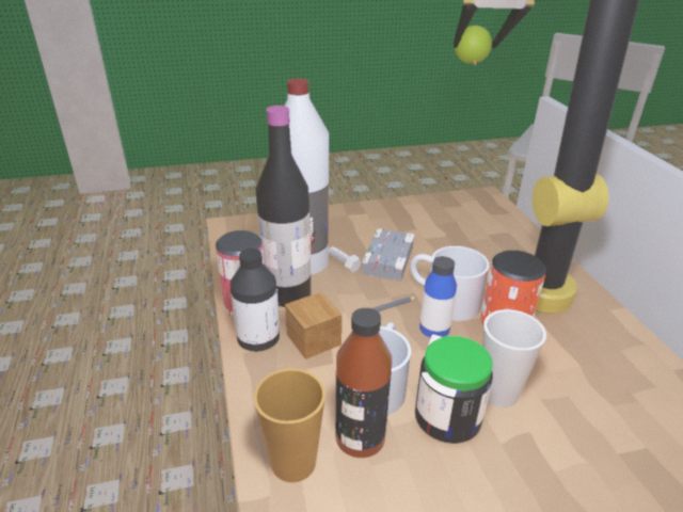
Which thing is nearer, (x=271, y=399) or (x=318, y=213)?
(x=271, y=399)

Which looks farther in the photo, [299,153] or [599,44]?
[299,153]

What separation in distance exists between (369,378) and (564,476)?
0.845 feet

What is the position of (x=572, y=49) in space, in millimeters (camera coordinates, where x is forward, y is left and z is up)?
(2295, -969, 866)

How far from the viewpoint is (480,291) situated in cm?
81.3

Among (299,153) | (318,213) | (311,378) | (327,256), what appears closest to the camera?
(311,378)

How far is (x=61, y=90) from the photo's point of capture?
2564mm

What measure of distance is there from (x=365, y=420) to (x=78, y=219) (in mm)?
2458

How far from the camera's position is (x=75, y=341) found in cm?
193.9

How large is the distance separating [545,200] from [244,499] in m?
0.55

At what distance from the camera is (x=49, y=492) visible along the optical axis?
4.787 feet

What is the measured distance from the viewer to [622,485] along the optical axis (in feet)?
1.98

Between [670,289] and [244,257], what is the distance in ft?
2.18

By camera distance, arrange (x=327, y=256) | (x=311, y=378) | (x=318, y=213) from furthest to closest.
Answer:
(x=327, y=256), (x=318, y=213), (x=311, y=378)

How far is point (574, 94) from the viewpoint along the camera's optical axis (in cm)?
70.2

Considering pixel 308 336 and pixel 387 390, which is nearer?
pixel 387 390

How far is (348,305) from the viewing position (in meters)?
0.86

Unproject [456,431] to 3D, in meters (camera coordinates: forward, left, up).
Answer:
(0.626, -0.131, -0.201)

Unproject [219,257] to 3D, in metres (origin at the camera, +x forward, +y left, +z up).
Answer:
(0.771, 0.172, -0.002)

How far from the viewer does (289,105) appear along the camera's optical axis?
788mm

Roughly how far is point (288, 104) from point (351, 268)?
0.946 ft

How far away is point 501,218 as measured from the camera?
109.0 cm

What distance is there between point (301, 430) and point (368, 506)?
121mm
